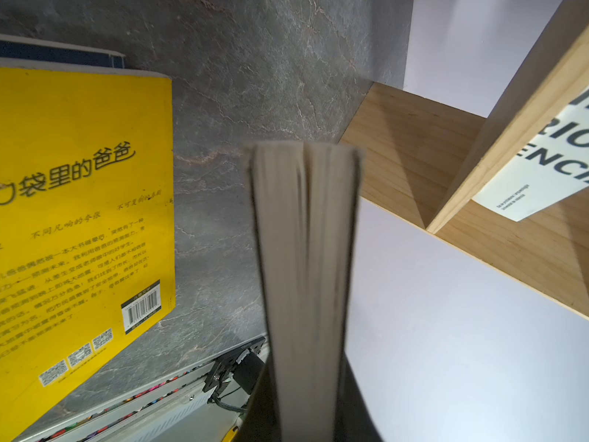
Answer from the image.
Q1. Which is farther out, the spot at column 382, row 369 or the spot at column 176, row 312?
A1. The spot at column 382, row 369, by depth.

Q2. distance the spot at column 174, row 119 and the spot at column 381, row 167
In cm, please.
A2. I get 33.7 cm.

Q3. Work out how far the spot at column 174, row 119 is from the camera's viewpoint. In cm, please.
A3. Approximately 19.1 cm.

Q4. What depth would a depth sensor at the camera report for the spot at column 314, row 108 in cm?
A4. It's roughly 34.3 cm from the lens.

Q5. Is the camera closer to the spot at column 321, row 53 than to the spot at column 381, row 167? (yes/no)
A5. Yes

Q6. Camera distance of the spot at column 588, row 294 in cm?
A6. Looks like 30.8 cm.

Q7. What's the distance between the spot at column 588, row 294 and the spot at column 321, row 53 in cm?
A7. I get 44.1 cm.

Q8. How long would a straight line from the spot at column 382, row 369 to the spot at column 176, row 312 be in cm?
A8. About 68.6 cm, straight-line.

